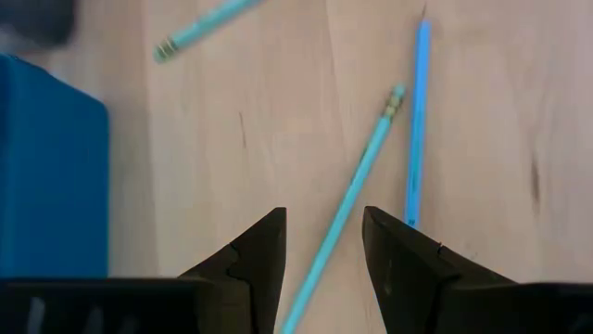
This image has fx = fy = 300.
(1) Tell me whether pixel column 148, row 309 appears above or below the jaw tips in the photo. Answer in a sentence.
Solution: In the photo, pixel column 148, row 309 is below the jaw tips.
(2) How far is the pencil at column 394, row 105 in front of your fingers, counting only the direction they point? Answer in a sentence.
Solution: The gripper's remaining advance to be level with the pencil at column 394, row 105 is 0.086 metres.
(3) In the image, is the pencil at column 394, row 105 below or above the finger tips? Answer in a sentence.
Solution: The pencil at column 394, row 105 appears above the finger tips in the image.
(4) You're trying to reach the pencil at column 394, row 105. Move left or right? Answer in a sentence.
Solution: The pencil at column 394, row 105 is positioned to the gripper's right.
